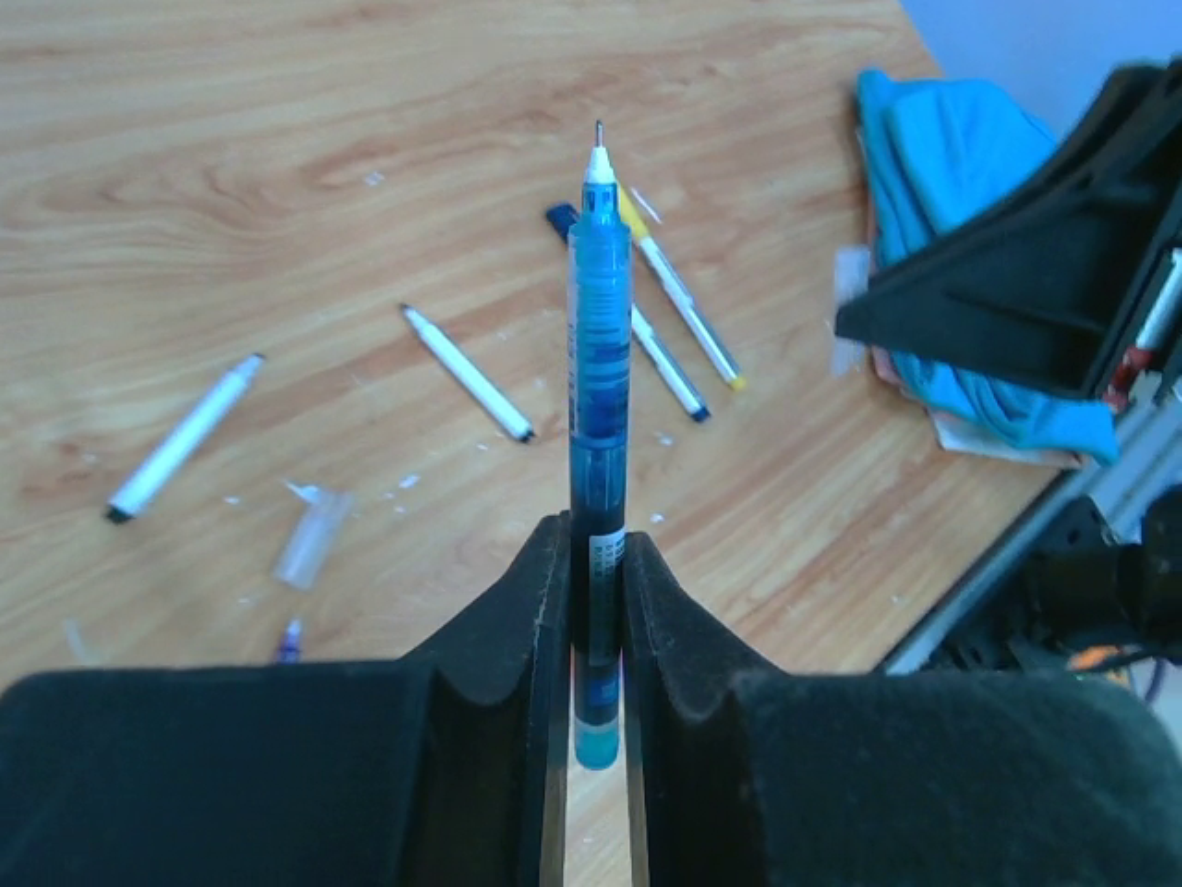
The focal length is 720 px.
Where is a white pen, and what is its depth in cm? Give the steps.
Position in the image: (150, 479)
Edges: (111, 521), (261, 355)
Apparent span = sqrt((261 - 111)**2 + (521 - 355)**2) = 224 px
Actual span ~ 8.5 cm
Depth = focal length * actual span / apparent span = 720 * 8.5 / 224 = 27.3 cm
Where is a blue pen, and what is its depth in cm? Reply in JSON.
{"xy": [597, 294], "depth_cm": 10.4}
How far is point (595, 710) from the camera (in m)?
0.13
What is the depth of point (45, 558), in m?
0.25
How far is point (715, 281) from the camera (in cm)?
43.2
